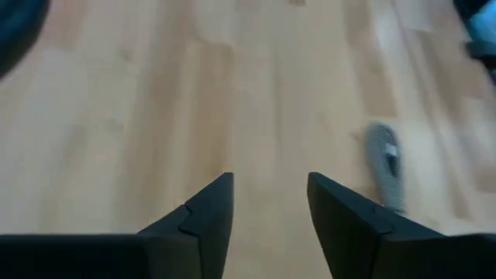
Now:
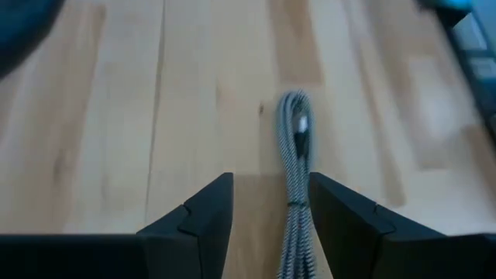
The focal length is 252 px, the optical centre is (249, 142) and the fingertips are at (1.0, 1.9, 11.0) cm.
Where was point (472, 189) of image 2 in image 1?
out of view
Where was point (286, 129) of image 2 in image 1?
[380, 152]
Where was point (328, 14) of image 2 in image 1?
[397, 60]
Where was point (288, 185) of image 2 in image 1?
[383, 198]
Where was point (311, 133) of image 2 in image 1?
[400, 157]
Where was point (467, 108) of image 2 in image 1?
out of view
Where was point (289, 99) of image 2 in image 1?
[379, 129]
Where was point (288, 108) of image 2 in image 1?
[381, 136]
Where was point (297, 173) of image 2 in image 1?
[392, 188]
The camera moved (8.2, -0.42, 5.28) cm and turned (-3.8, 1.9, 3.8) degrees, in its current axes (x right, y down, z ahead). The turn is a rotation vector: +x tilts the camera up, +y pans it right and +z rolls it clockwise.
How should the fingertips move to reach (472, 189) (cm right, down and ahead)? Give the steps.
Match in image 1: out of view, so can't triangulate
Estimated depth ≈ 19.0 cm
Right of the camera ≈ 17.0 cm
Down from the camera ≈ 3.6 cm
From the fingertips = (right, down, depth) − fingertips = (17.0, 3.6, 19.0) − (1.0, 1.9, 11.0) = (16.0, 1.7, 8.0) cm
Is that point where the fingertips would close? no
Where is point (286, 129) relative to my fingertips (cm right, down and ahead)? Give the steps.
Match in image 1: (380, 152)
Lens distortion: small
Corrected for the turn = (380, 152) rotated by (3.8, -1.9, -3.8) degrees = (369, 127)
Disparity in x = 369 − 286 = 83 px
Pixels from centre = 369 − 249 = 120 px
Depth = (focal length × move right − pixels from centre × move ahead) ÷ disparity = (252 × 8.2 − 120 × 5.28) ÷ 83 = (2066.4 − 633.6) ÷ 83 = 1432.8 ÷ 83 = 17.3 cm
Right of the camera = (x − centre x) × depth ÷ focal length = (286 − 249) × 17.3 ÷ 252 = 2.5 cm
Down from the camera = (y − centre y) × depth ÷ focal length = (129 − 142) × 17.3 ÷ 252 = -0.9 cm
From the fingertips = (right, down, depth) − fingertips = (2.5, -0.9, 17.3) − (1.0, 1.9, 11.0) = (1.5, -2.8, 6.3) cm
Is that point where the fingertips would close? no
